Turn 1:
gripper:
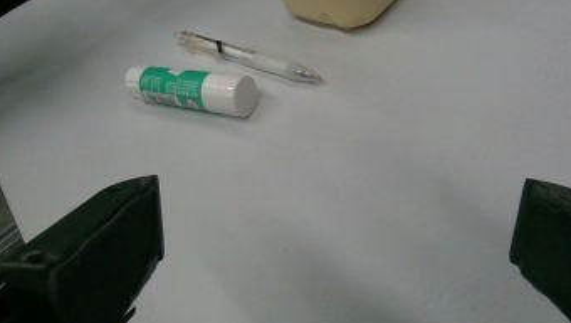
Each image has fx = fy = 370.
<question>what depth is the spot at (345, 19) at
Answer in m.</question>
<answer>0.246 m</answer>
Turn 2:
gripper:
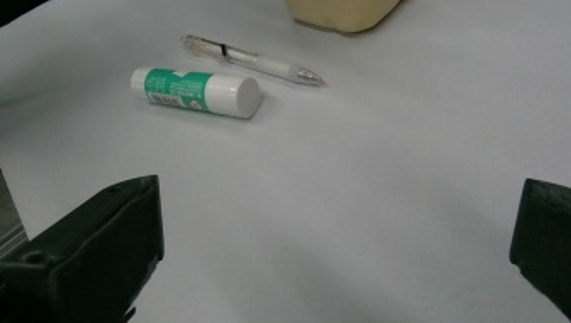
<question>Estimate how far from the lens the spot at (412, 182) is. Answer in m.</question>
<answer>0.177 m</answer>
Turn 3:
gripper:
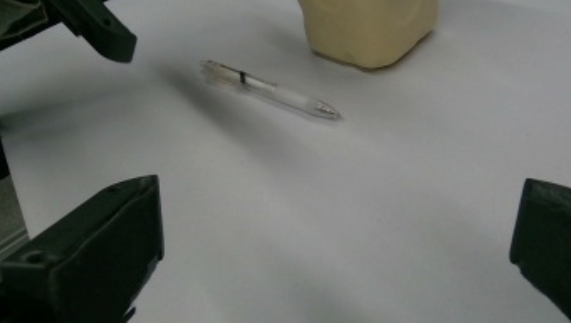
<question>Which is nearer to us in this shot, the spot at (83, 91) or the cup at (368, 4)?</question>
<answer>The cup at (368, 4)</answer>
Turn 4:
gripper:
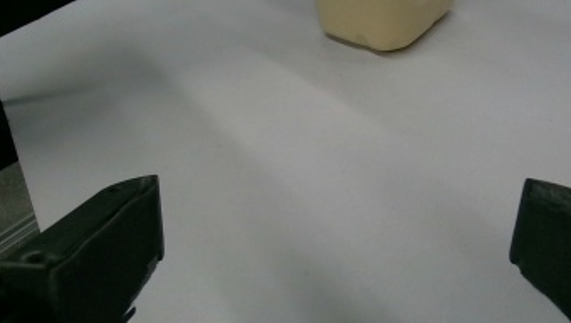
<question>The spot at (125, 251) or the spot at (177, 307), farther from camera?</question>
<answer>The spot at (177, 307)</answer>
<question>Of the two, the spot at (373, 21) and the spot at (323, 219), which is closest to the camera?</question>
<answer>The spot at (323, 219)</answer>
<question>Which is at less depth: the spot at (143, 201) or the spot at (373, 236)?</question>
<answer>The spot at (143, 201)</answer>
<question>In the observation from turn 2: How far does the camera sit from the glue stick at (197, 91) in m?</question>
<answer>0.236 m</answer>
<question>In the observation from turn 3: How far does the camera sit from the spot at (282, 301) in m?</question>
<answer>0.170 m</answer>
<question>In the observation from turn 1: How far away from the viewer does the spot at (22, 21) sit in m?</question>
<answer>0.449 m</answer>
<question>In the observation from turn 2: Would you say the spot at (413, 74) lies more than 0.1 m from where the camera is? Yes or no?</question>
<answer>Yes</answer>
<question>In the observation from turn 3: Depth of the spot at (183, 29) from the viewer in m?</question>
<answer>0.392 m</answer>
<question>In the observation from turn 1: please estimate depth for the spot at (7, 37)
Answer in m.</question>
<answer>0.429 m</answer>
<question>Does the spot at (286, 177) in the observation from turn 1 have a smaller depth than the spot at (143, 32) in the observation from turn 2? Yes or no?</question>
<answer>Yes</answer>
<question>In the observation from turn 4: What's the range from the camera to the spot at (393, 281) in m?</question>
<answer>0.155 m</answer>
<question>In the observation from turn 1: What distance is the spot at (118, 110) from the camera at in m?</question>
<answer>0.282 m</answer>
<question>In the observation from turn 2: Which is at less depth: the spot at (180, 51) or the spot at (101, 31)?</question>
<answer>The spot at (180, 51)</answer>
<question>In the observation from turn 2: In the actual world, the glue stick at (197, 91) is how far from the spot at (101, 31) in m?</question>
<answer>0.225 m</answer>
